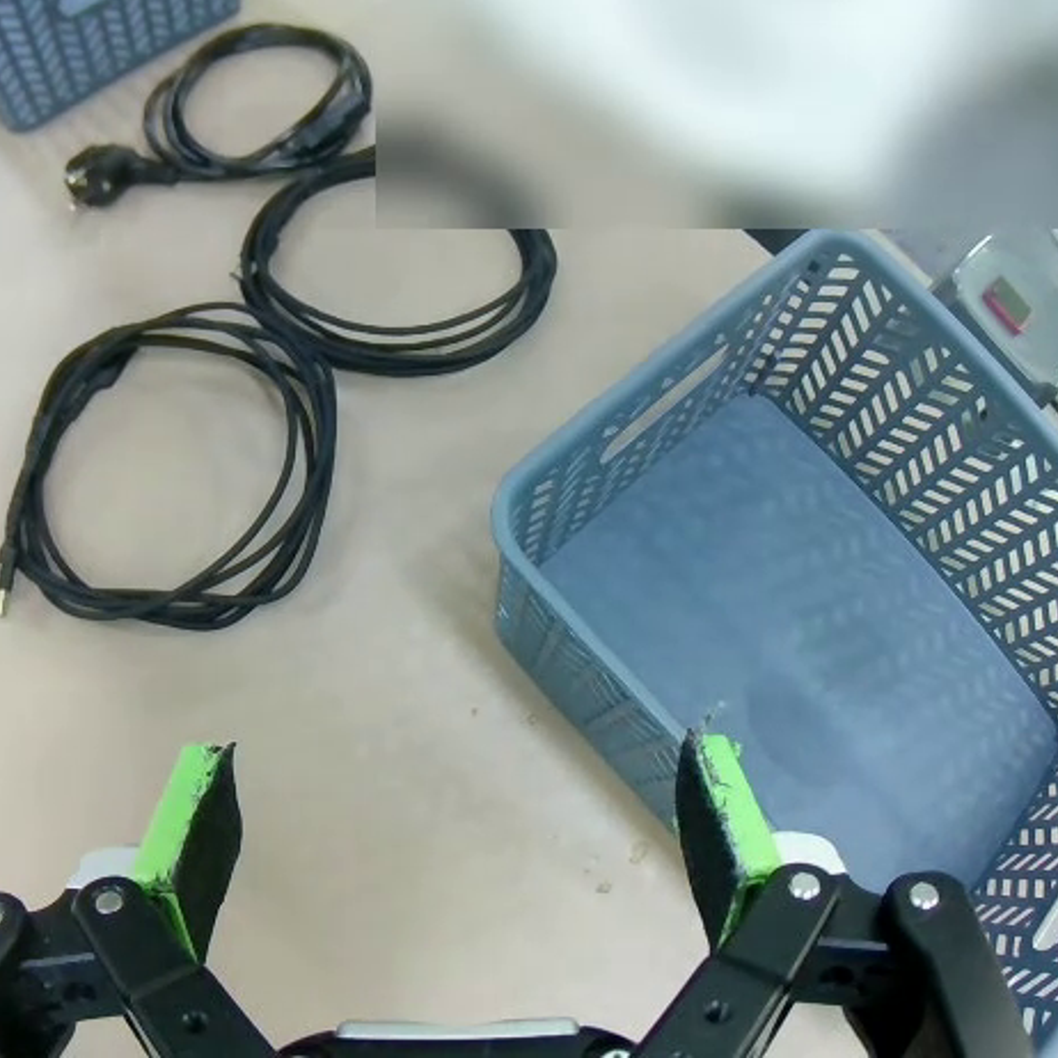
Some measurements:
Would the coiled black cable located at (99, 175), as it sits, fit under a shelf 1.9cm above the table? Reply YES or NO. NO
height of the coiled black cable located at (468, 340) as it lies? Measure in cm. 1.5cm
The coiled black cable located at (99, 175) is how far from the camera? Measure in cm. 42.7cm
